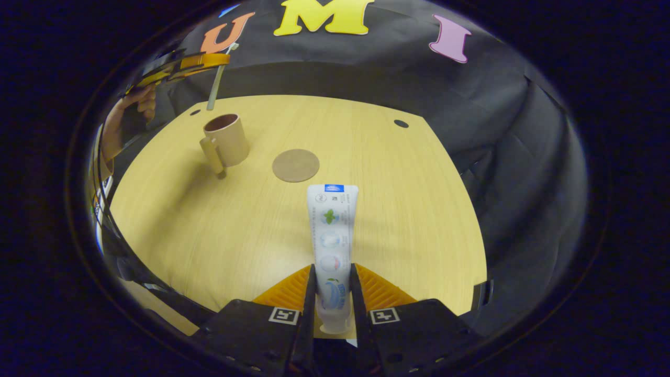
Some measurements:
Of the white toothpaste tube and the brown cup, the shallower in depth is the white toothpaste tube.
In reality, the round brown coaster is 4 inches wide.
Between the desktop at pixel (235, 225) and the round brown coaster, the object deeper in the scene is the round brown coaster.
